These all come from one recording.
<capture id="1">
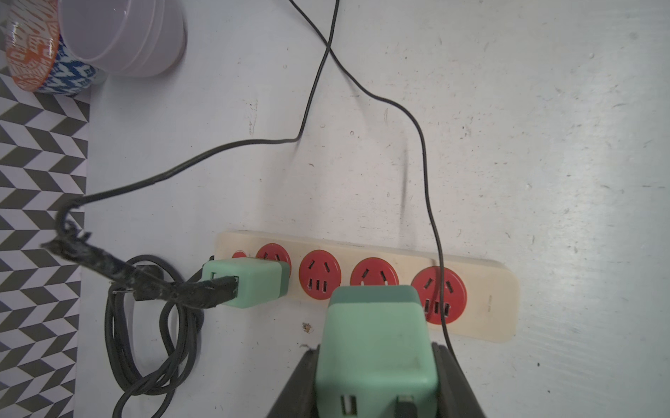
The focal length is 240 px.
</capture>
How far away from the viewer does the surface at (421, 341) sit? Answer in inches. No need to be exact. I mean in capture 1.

3

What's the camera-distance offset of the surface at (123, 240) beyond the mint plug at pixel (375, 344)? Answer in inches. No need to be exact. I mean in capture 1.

10

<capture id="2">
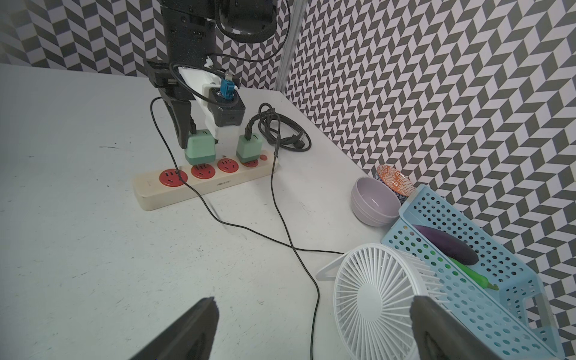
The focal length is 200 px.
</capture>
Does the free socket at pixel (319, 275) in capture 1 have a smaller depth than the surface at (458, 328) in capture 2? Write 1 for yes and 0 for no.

0

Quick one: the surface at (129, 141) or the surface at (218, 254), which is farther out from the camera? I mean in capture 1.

surface at (129, 141)

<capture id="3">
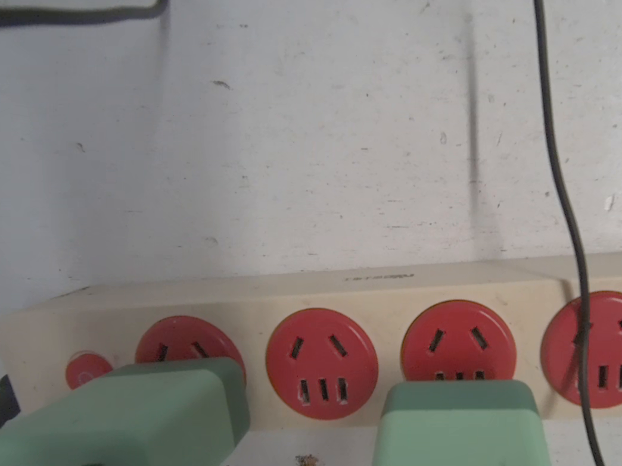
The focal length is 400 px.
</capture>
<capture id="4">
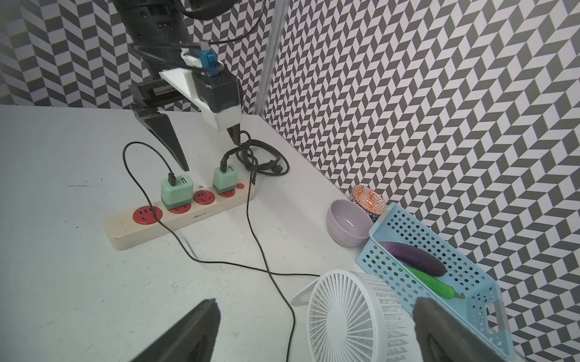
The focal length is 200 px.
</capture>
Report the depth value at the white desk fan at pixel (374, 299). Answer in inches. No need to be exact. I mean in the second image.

9

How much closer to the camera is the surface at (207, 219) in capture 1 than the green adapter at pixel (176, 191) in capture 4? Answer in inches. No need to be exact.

3

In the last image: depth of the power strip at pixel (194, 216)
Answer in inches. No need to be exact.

15

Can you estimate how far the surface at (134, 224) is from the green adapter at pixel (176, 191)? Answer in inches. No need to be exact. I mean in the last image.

3

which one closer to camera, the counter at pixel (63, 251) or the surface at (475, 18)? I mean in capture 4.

counter at pixel (63, 251)

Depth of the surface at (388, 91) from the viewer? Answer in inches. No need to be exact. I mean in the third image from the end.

22

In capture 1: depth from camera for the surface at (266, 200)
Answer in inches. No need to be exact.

10

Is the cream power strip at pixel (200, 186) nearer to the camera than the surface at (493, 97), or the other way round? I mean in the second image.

cream power strip at pixel (200, 186)

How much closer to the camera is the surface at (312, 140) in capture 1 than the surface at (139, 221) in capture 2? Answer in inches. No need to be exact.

2

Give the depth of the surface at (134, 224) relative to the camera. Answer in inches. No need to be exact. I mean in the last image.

12

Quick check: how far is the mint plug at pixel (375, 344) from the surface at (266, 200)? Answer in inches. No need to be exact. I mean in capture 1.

8

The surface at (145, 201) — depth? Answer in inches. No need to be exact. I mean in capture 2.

11

